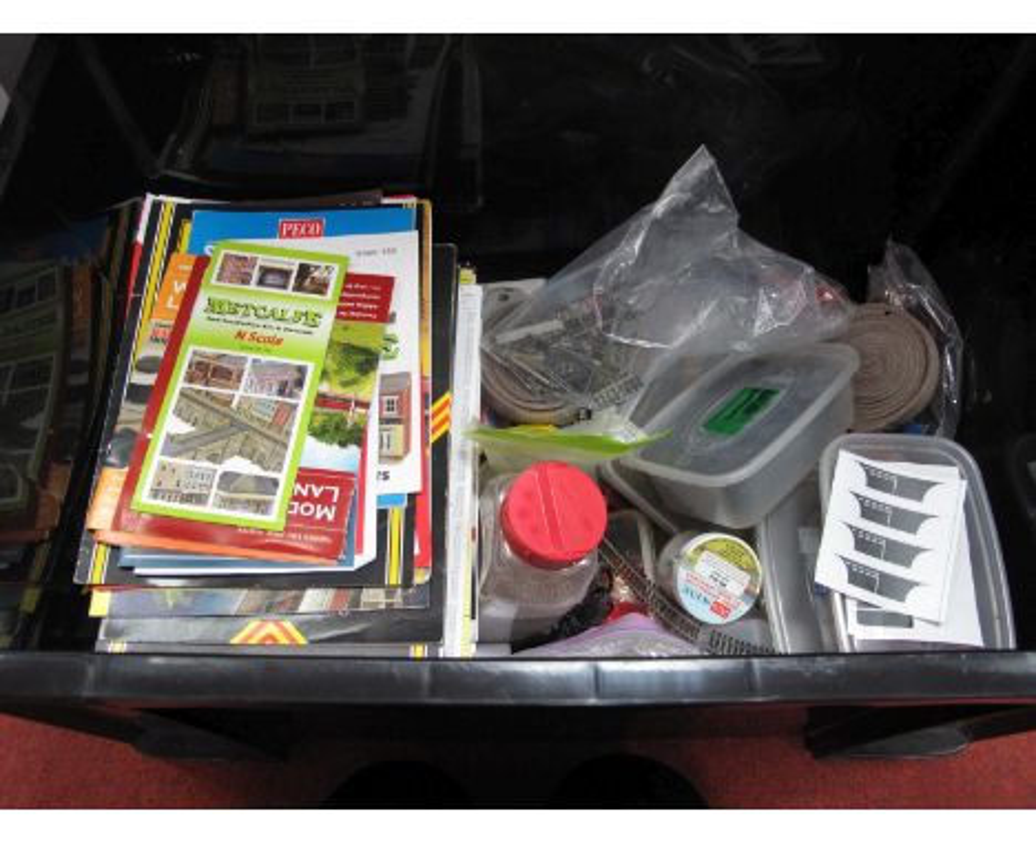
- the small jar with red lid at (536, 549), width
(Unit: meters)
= 0.082
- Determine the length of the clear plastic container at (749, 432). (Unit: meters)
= 0.191
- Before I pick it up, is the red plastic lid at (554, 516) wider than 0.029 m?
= yes
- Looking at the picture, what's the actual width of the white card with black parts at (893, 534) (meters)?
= 0.104
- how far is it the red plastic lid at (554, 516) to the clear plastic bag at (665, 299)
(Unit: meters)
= 0.265
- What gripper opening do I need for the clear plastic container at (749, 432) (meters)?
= 0.116
